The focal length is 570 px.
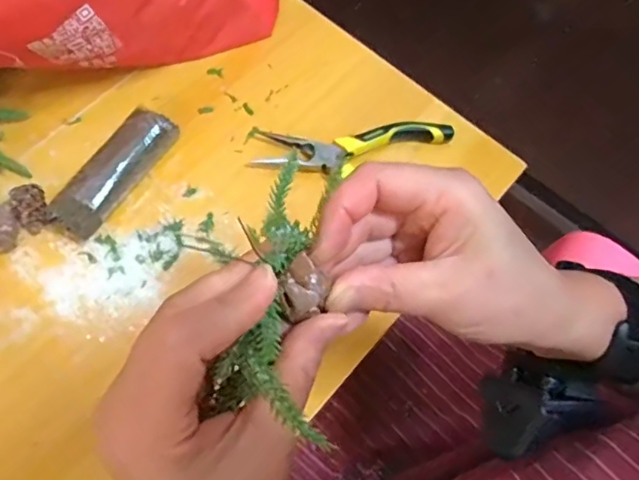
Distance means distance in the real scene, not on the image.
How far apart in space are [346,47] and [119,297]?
11.12 inches

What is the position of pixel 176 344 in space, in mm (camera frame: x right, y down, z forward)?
(-43, 31, 172)

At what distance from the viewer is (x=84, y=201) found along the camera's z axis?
0.41 metres

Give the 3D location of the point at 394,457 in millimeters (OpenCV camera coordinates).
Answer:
(58, 167, 450)

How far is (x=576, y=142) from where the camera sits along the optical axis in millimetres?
1051

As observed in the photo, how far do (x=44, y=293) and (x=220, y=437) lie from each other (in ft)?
0.86

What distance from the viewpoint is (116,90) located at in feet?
1.57

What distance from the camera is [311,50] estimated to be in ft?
1.64

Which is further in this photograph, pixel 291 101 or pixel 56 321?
pixel 291 101

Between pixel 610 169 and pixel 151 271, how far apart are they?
0.94 m

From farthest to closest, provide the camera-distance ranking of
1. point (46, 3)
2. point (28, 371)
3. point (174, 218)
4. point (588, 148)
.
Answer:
point (588, 148), point (174, 218), point (28, 371), point (46, 3)

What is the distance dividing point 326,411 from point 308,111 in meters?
0.25

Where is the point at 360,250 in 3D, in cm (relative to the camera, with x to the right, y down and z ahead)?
(1.8, 0.4, 24.8)

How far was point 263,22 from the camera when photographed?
491mm

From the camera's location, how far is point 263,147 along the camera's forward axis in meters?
0.46

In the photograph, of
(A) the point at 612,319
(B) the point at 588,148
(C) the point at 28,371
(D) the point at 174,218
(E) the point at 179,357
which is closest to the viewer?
(E) the point at 179,357

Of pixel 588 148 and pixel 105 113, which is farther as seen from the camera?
pixel 588 148

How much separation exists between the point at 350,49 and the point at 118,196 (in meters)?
0.23

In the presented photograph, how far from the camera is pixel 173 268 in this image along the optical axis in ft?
1.37

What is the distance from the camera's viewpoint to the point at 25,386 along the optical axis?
0.39 meters

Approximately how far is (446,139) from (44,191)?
1.035 ft

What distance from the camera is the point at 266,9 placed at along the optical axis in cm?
49.1

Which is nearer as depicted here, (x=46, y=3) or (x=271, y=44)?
(x=46, y=3)
